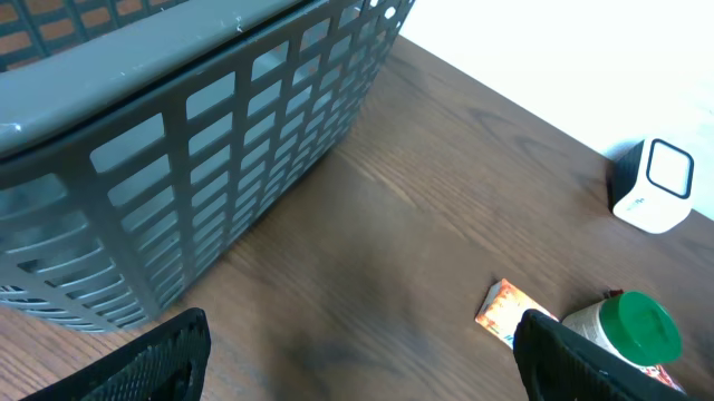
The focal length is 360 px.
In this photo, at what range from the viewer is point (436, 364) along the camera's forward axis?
1.128 ft

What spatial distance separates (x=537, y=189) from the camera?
0.525m

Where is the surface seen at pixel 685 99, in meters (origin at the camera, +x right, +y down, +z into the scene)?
(0.472, -0.147, 0.521)

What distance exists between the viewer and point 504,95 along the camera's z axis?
0.639m

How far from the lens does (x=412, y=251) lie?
1.337ft

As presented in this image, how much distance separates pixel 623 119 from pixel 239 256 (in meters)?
0.612

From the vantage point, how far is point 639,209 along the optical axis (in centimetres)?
51.8

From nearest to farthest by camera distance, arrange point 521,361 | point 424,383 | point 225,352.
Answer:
point 521,361 → point 225,352 → point 424,383

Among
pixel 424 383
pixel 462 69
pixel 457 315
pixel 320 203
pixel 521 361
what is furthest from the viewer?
pixel 462 69

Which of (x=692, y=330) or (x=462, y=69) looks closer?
(x=692, y=330)

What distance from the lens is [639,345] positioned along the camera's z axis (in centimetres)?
32.0

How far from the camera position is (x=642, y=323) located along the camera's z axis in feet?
1.094

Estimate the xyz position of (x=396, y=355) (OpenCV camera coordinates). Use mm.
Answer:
(34, 145, 338)

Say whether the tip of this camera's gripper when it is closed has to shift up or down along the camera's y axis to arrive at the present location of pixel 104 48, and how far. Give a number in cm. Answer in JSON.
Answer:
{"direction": "up", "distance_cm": 6.9}

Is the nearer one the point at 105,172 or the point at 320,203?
the point at 105,172

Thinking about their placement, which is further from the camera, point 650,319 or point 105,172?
point 650,319

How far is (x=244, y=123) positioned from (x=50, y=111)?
0.107 meters

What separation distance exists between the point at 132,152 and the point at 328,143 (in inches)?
10.03

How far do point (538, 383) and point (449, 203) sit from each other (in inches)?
15.25

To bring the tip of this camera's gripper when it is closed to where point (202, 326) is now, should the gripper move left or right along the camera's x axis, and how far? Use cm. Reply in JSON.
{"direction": "left", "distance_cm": 4.2}

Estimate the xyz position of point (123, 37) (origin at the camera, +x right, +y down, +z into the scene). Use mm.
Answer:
(-57, -39, 86)

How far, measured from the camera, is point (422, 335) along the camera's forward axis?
0.356m

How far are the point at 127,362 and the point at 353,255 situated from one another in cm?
32.2

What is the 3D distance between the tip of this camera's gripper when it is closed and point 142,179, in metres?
0.109

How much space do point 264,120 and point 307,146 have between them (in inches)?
3.90

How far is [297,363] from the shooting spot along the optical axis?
0.311 meters

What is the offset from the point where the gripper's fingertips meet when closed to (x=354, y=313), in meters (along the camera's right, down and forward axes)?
(-0.005, 0.075, 0.254)
